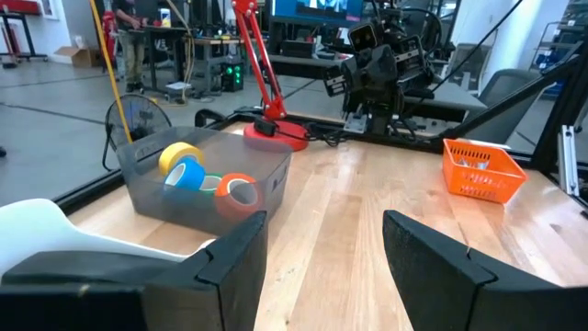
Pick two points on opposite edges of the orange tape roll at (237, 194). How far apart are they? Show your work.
Actual span: about 5.1 cm
Edges: (215, 197), (262, 197)
Apparent span = 262 - 215 = 47 px
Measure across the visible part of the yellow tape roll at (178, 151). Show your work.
Actual span: about 5.9 cm
Edges: (159, 162), (199, 150)
Apparent span = sqrt((199 - 159)^2 + (162 - 150)^2) = 42 px
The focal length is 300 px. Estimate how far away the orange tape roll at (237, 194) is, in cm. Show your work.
Depth = focal length * actual span / apparent span = 300 * 5.1 / 47 = 32.6 cm
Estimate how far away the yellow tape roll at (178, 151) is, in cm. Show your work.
Depth = focal length * actual span / apparent span = 300 * 5.9 / 42 = 42.1 cm
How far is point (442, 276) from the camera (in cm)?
6.9
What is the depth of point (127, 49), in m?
3.981
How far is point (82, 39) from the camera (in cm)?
476.8
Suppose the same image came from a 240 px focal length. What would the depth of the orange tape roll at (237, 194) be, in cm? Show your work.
Depth = focal length * actual span / apparent span = 240 * 5.1 / 47 = 26.0 cm
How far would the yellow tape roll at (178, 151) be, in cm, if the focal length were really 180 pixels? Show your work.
Depth = focal length * actual span / apparent span = 180 * 5.9 / 42 = 25.3 cm
